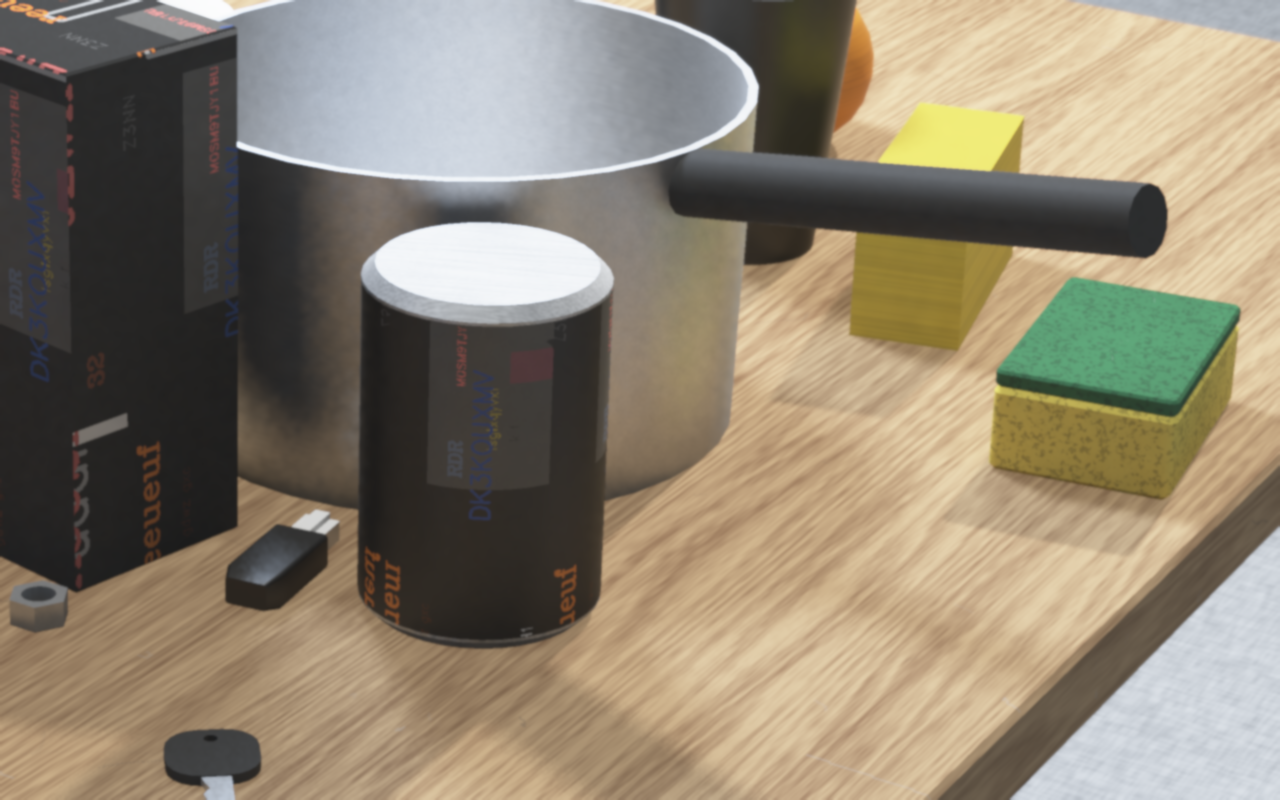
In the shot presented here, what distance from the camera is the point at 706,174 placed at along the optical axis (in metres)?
1.19

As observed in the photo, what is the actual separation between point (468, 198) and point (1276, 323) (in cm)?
36.6

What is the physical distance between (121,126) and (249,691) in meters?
0.17

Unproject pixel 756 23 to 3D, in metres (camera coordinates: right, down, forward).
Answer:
(0.042, -0.136, 1.384)

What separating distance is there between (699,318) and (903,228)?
109mm

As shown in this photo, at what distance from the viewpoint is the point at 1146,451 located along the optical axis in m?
1.25

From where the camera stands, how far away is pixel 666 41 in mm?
1326

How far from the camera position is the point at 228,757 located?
1.06 metres

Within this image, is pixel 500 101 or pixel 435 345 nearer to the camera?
pixel 435 345

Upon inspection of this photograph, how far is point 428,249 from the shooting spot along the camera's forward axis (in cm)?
113.0

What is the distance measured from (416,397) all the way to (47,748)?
145 mm

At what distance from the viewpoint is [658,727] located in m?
1.09

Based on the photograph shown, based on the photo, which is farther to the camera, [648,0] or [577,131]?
[648,0]

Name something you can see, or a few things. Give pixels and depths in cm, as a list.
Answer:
- nut (38,606): 113.0 cm
- key (212,760): 106.0 cm

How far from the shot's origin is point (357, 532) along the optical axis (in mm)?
1206

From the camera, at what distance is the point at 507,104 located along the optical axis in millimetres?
1365

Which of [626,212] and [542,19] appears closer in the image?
[626,212]

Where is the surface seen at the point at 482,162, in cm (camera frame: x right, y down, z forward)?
(-5.7, -8.5, 137.4)
